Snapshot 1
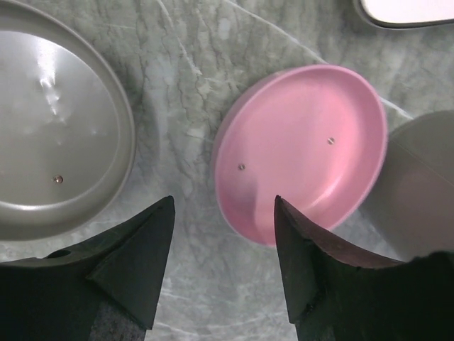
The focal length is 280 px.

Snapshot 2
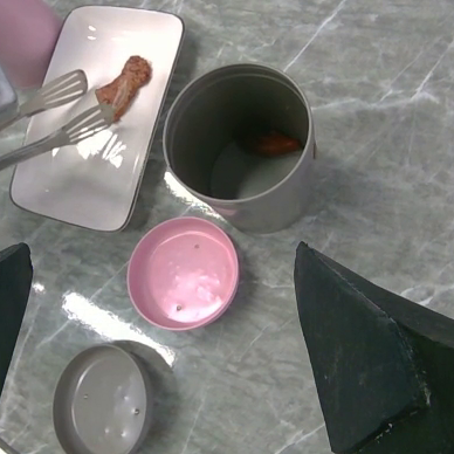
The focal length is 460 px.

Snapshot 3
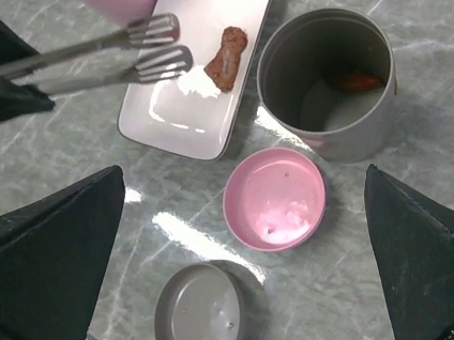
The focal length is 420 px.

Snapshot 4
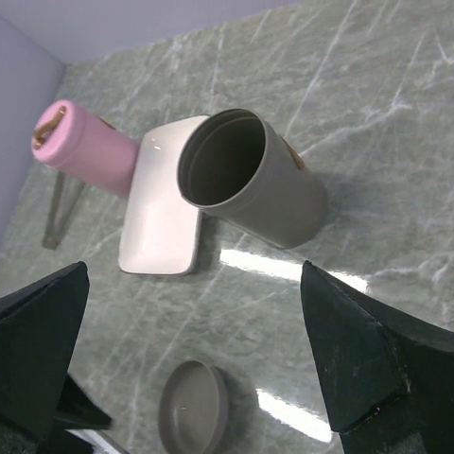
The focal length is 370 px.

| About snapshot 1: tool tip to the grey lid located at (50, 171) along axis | 2.0cm |
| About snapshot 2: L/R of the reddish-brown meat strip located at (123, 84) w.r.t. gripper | left |
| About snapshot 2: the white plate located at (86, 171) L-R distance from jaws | left by 9.6cm |
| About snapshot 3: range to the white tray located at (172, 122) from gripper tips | 37.9cm |
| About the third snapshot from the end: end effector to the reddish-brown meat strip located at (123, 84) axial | 33.4cm |
